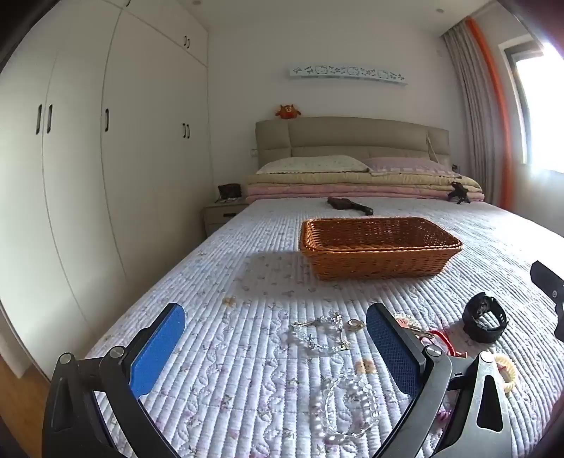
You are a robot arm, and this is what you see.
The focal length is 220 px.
Q1. Identify whichever of the spot at [296, 215] and the spot at [343, 294] lies farther from the camera.
A1. the spot at [296, 215]

Q2. Between the spot at [114, 242] and the spot at [168, 381], which is nearer the lens?
A2. the spot at [168, 381]

Q3. Tell me the distance from the viewpoint to the spot at [222, 148]. Measure in cm.
A3. 196 centimeters

Q4. Tell me if the spot at [214, 400] is nearer to the camera than 6 centimeters. Return a boolean.
A4. false

Q5. What's the distance from my viewpoint to the spot at [185, 397]? Measure in cm.
A5. 15 centimeters

Q6. How much is the distance from the spot at [114, 242] to the spot at [168, 381]? Measure in cm.
A6. 102 centimeters

